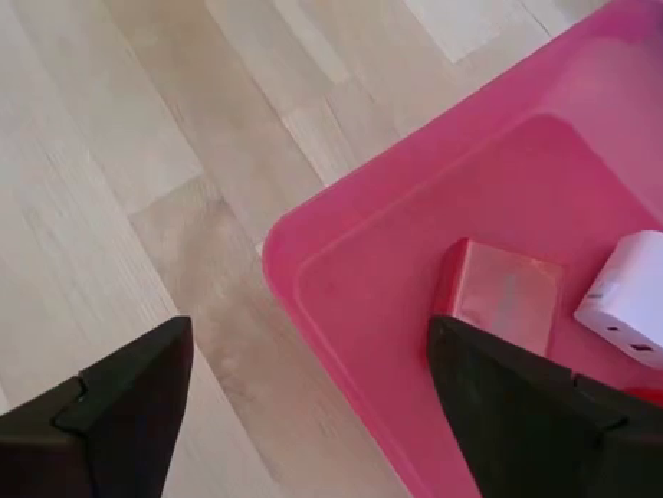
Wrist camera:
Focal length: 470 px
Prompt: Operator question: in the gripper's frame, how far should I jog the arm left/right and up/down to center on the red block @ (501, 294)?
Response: In the gripper's frame, pointing the fingers straight at the red block @ (501, 294) calls for a shift of 0.085 metres right and 0.026 metres down.

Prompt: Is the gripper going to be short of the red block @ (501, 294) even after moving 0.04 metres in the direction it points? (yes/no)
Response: Yes

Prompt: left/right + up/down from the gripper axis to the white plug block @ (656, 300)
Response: Move the gripper 0.147 metres right and 0.027 metres down.

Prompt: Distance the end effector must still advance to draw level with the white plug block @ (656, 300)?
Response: Close to 0.076 metres.

